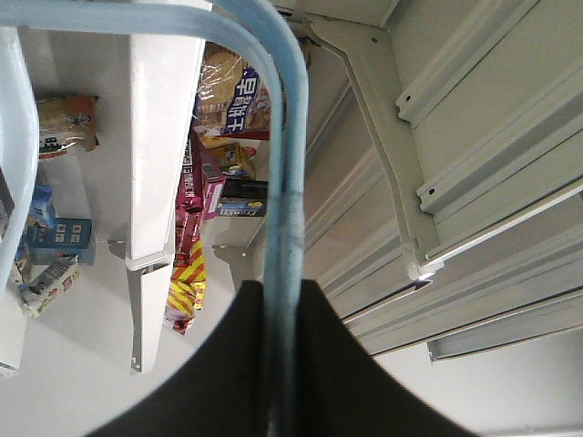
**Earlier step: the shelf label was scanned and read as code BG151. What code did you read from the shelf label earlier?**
The code read from the shelf label was BG151.

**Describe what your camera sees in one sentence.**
A pale blue curved band crosses the view in front of white shelving, with colorful packaged goods visible on the left.

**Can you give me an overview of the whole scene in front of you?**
You are looking at white shelving, with the panels on the right appearing empty. Packaged goods in red, yellow, brown and blue sit toward the left. A pale blue curved band runs down the middle, and a dark blurry shape is at the bottom.

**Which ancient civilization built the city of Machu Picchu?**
The Inca

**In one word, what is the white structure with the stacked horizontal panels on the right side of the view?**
Shelving

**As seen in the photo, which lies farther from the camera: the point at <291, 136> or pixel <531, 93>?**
pixel <531, 93>

